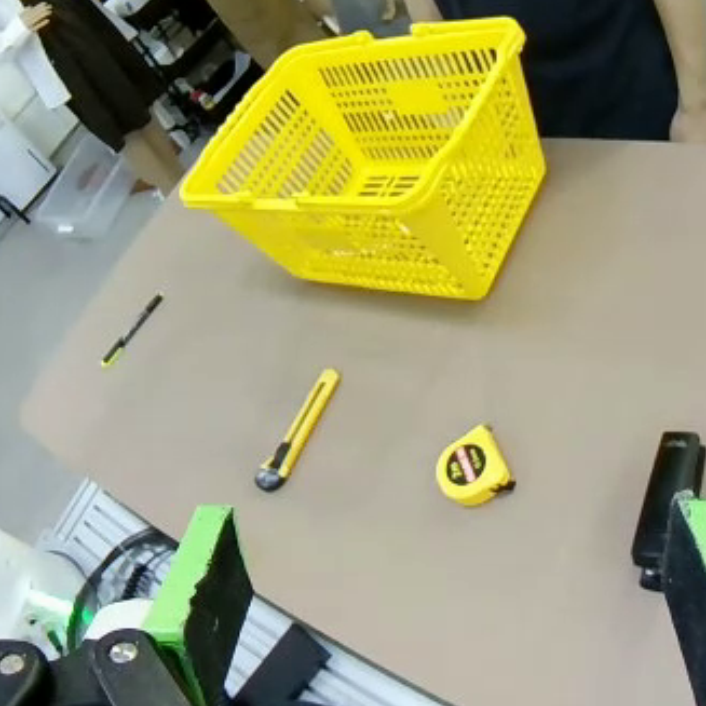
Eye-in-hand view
The tape measure is approximately 0.063 m in width.
Measured from the camera, the tape measure is 0.653 m away.
